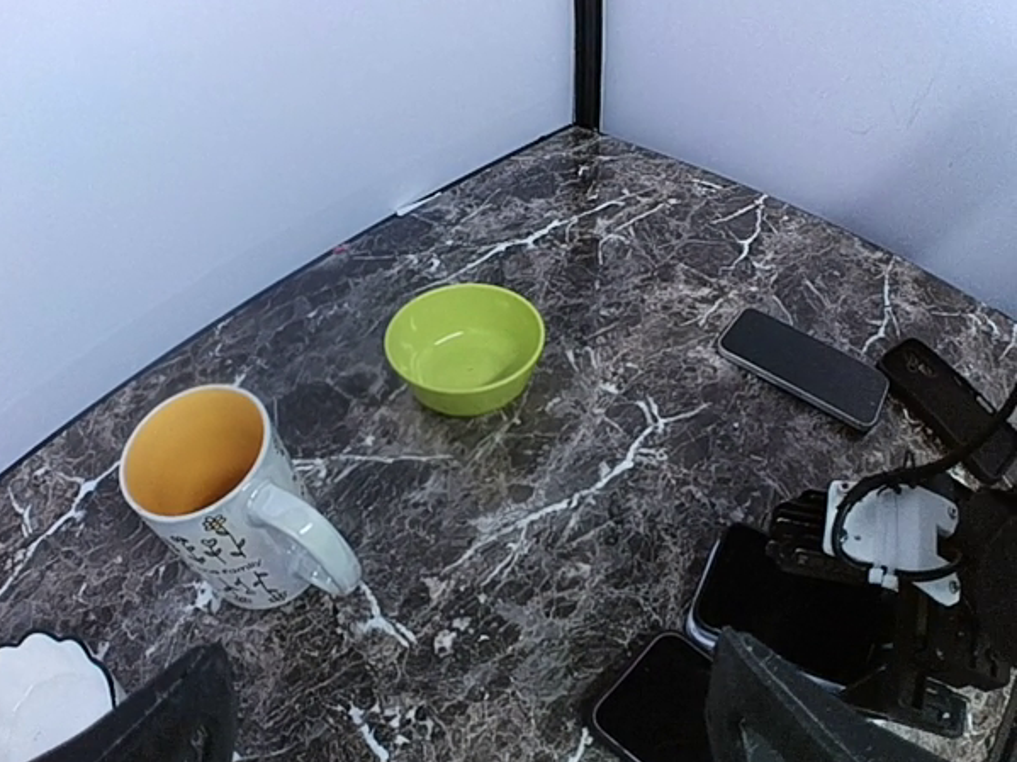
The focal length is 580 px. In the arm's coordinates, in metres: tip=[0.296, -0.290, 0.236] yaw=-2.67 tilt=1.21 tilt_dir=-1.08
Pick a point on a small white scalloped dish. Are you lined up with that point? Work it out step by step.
Small white scalloped dish: at (41, 693)
Going straight down, the gripper lands: below the image
Offset right in the image ≈ -0.300 m
Offset up in the image ≈ 0.021 m
Image right, in the arm's axes = (cos(yaw), sin(yaw)) = (cos(-2.67), sin(-2.67)) = (-0.891, -0.454)
Image up, in the arm's axes = (-sin(yaw), cos(yaw)) = (0.454, -0.891)
Move = offset right · image right + offset up · image up = -0.300 · (-0.891, -0.454) + 0.021 · (0.454, -0.891) = (0.277, 0.117) m
Goal = tip + move = (0.296, -0.290) + (0.277, 0.117) = (0.573, -0.173) m
Length of the move = √(0.277² + 0.117²) = 0.301 m
Lined up (within 0.02 m)? 0.301 ≥ 0.02, so no
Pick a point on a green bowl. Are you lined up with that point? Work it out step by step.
Green bowl: at (464, 345)
Going straight down, the gripper lands: below the image
Offset right in the image ≈ -0.016 m
Offset up in the image ≈ 0.314 m
Image right, in the arm's axes = (cos(yaw), sin(yaw)) = (cos(-2.67), sin(-2.67)) = (-0.891, -0.454)
Image up, in the arm's axes = (-sin(yaw), cos(yaw)) = (0.454, -0.891)
Move = offset right · image right + offset up · image up = -0.016 · (-0.891, -0.454) + 0.314 · (0.454, -0.891) = (0.157, -0.273) m
Goal = tip + move = (0.296, -0.290) + (0.157, -0.273) = (0.453, -0.563) m
Length of the move = √(0.157² + (-0.273)²) = 0.315 m
Lined up (within 0.02 m)? 0.315 ≥ 0.02, so no
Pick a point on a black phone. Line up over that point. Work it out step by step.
Black phone: at (831, 628)
Going straight down, the gripper lands: below the image
Offset right in the image ≈ 0.195 m
Offset up in the image ≈ 0.059 m
Image right, in the arm's axes = (cos(yaw), sin(yaw)) = (cos(-2.67), sin(-2.67)) = (-0.891, -0.454)
Image up, in the arm's axes = (-sin(yaw), cos(yaw)) = (0.454, -0.891)
Move = offset right · image right + offset up · image up = 0.195 · (-0.891, -0.454) + 0.059 · (0.454, -0.891) = (-0.147, -0.141) m
Goal = tip + move = (0.296, -0.290) + (-0.147, -0.141) = (0.149, -0.431) m
Length of the move = √((-0.147)² + (-0.141)²) = 0.204 m
Lined up before the move (within 0.02 m)? 0.204 ≥ 0.02, so no
